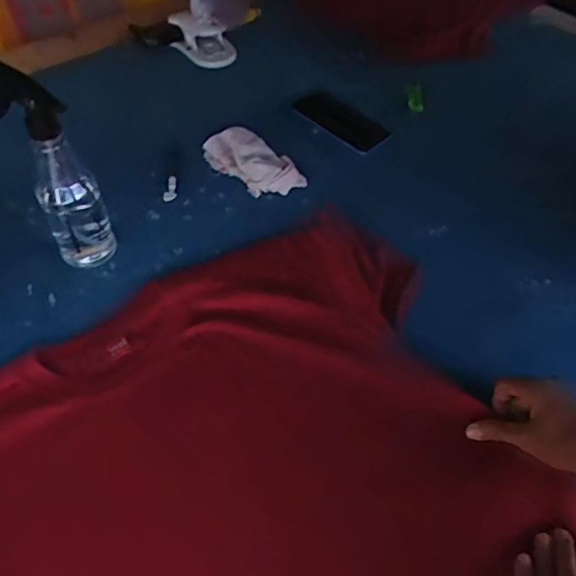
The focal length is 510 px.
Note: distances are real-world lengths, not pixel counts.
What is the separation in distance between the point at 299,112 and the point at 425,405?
0.559m

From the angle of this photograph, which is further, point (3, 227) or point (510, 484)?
point (3, 227)

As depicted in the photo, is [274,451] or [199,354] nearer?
[274,451]

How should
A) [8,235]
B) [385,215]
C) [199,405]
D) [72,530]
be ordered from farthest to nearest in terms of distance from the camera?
[385,215] > [8,235] > [199,405] > [72,530]

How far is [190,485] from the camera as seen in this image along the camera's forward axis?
493mm

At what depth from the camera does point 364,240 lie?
68.1 cm

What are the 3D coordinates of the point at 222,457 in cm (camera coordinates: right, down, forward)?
(-6.5, 16.7, 50.6)

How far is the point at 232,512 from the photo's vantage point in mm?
487

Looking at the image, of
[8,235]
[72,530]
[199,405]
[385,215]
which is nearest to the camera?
[72,530]

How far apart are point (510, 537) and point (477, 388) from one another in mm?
145

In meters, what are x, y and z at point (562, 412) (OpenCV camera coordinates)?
(0.261, 0.118, 0.487)

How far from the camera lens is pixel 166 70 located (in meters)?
0.955

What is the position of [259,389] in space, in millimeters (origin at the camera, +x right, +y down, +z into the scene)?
(-30, 108, 548)

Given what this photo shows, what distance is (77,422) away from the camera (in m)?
0.514

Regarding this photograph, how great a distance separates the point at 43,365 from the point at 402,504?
40.0 cm

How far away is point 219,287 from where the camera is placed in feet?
2.103

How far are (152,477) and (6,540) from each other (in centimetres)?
13.0

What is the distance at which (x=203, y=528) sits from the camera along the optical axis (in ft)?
1.572

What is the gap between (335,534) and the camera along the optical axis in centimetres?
48.5

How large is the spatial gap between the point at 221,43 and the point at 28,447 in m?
0.792

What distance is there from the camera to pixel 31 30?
102.8 centimetres

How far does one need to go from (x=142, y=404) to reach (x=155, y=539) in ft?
0.425

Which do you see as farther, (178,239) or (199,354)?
(178,239)
